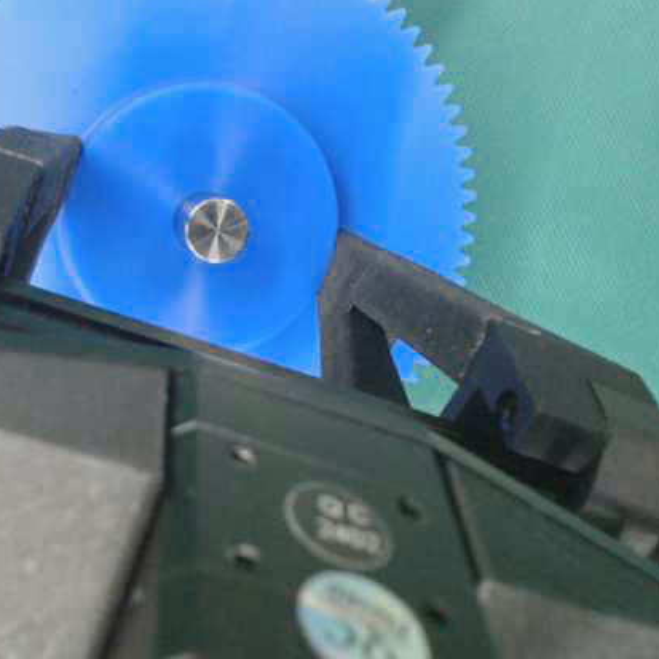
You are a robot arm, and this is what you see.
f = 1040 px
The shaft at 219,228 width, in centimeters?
1.1 centimeters
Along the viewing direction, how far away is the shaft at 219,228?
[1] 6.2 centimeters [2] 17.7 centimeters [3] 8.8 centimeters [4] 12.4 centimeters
2
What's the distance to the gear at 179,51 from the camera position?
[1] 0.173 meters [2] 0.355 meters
1
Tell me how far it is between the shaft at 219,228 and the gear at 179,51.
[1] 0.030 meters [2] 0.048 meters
1
